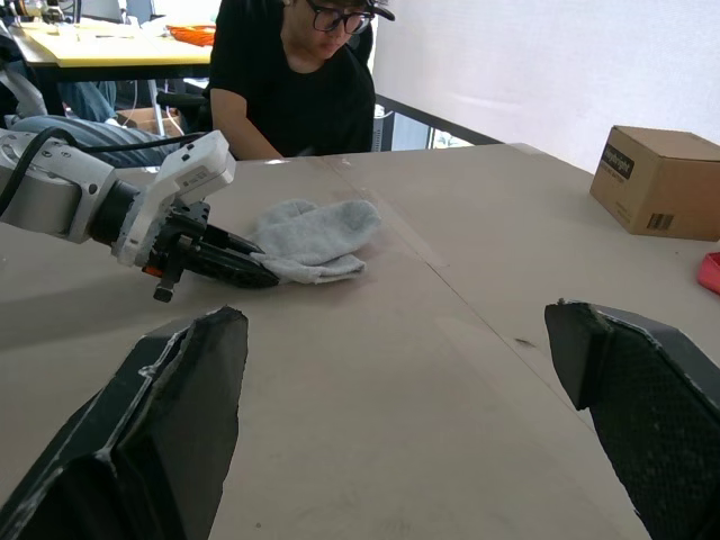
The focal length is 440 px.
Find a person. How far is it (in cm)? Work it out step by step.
Pixel: (296, 78)
Endpoints: (209, 80), (372, 80)
Span in pixels = 372 − 209 = 163 px
Physical span ≈ 32.7 cm
Depth = focal length × physical span ÷ span in pixels = 440 × 32.7 ÷ 163 = 88.3 cm
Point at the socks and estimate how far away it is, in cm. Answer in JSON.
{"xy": [314, 236], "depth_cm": 42.5}
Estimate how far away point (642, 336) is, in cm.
7.2
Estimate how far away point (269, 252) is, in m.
0.400
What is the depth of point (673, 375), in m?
0.065
